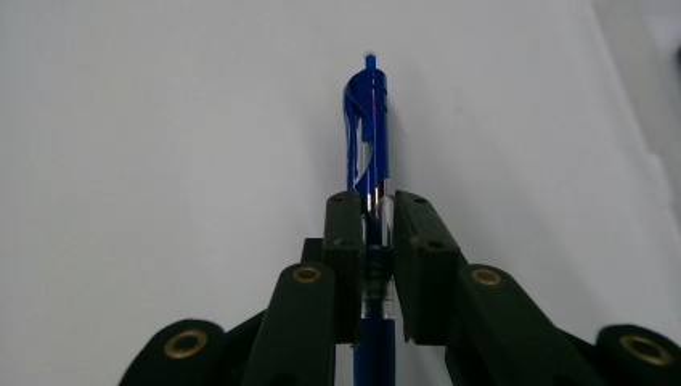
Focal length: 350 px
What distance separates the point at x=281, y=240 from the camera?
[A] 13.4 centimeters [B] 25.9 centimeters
[A]
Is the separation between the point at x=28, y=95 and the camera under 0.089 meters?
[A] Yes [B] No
[B]
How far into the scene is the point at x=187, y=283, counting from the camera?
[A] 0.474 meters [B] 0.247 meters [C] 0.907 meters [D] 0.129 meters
[D]
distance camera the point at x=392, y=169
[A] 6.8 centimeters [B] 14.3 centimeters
[B]
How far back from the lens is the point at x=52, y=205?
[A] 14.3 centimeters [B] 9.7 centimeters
[A]
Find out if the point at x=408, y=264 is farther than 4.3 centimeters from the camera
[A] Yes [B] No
[A]
